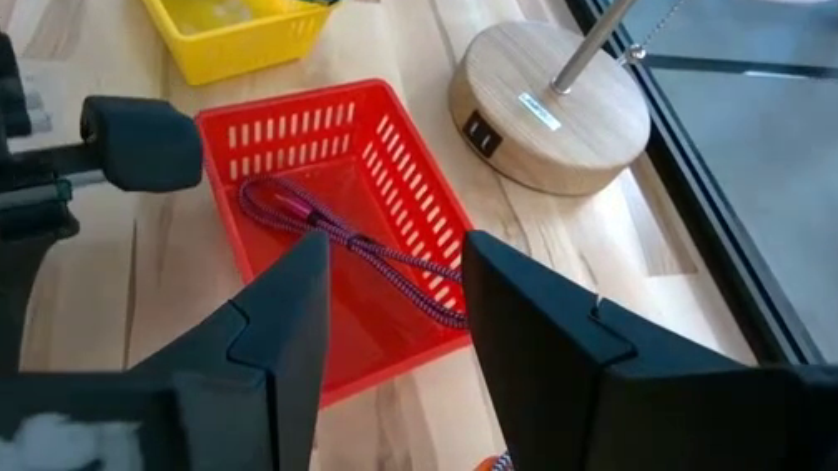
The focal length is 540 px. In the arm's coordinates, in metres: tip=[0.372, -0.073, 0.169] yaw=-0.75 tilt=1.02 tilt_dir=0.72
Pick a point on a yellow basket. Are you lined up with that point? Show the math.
Yellow basket: at (218, 49)
Where the gripper would land if it went straight down: (314, 439)
Gap right in the image ≈ -0.073 m
Gap up in the image ≈ 0.204 m
Image right, in the arm's axes = (cos(yaw), sin(yaw)) = (cos(-0.75), sin(-0.75)) = (0.732, -0.682)
Image up, in the arm's axes = (-sin(yaw), cos(yaw)) = (0.682, 0.732)
Move = gap right * image right + gap up * image up = -0.073 * (0.732, -0.682) + 0.204 * (0.682, 0.732) = (0.086, 0.199) m
Target = tip + move = (0.372, -0.073) + (0.086, 0.199) = (0.458, 0.126) m
Length of the move = sqrt(0.086^2 + 0.199^2) = 0.217 m
Lined up (within 0.02 m)? 0.217 >= 0.02, so no
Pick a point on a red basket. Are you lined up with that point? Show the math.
Red basket: at (325, 205)
Where the gripper would land if it went straight down: (314, 439)
Gap right in the image ≈ -0.003 m
Gap up in the image ≈ 0.108 m
Image right, in the arm's axes = (cos(yaw), sin(yaw)) = (cos(-0.75), sin(-0.75)) = (0.732, -0.682)
Image up, in the arm's axes = (-sin(yaw), cos(yaw)) = (0.682, 0.732)
Move = gap right * image right + gap up * image up = -0.003 * (0.732, -0.682) + 0.108 * (0.682, 0.732) = (0.071, 0.081) m
Target = tip + move = (0.372, -0.073) + (0.071, 0.081) = (0.443, 0.008) m
Length of the move = sqrt(0.071^2 + 0.081^2) = 0.108 m
Lined up (within 0.02 m)? 0.108 >= 0.02, so no
